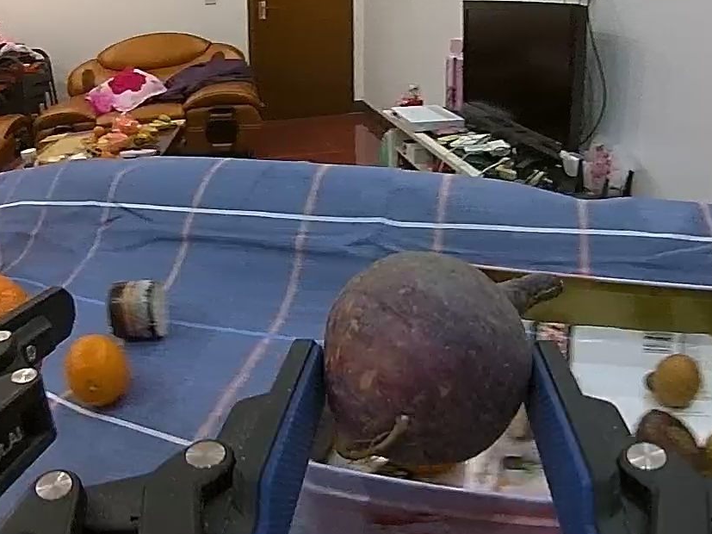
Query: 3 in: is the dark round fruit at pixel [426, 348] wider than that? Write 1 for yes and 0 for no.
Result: 0
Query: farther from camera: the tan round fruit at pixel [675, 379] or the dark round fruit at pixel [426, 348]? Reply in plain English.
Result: Depth comparison of the tan round fruit at pixel [675, 379] and the dark round fruit at pixel [426, 348]: the farther is the tan round fruit.
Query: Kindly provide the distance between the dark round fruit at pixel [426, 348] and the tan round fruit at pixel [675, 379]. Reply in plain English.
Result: The tan round fruit at pixel [675, 379] lies at a distance from the dark round fruit at pixel [426, 348] of about 0.19 m.
